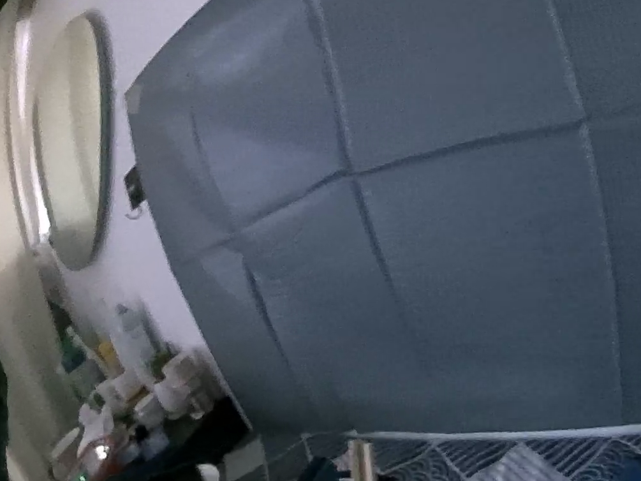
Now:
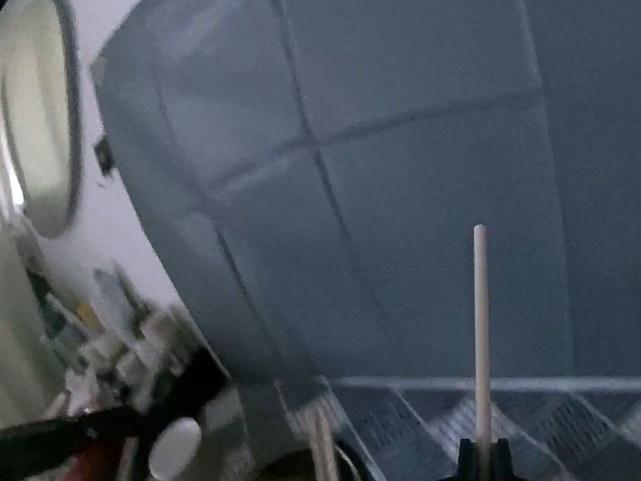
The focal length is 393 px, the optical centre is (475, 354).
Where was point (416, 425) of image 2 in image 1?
[456, 479]
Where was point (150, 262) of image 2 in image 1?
[175, 301]
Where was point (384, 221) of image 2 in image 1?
[426, 257]
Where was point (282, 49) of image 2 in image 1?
[324, 79]
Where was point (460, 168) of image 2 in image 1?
[506, 200]
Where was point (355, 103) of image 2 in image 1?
[398, 134]
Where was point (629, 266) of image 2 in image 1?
out of view
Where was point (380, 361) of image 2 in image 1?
[416, 411]
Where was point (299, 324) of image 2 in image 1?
[330, 371]
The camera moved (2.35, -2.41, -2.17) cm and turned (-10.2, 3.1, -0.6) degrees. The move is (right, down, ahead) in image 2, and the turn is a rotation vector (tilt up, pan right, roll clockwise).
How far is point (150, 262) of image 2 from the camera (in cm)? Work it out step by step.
Match in image 1: (175, 301)
Lens distortion: too large to triangulate
Depth ≈ 46.6 cm
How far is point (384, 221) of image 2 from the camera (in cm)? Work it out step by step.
Match in image 1: (426, 257)
Lens distortion: too large to triangulate
Depth ≈ 34.9 cm
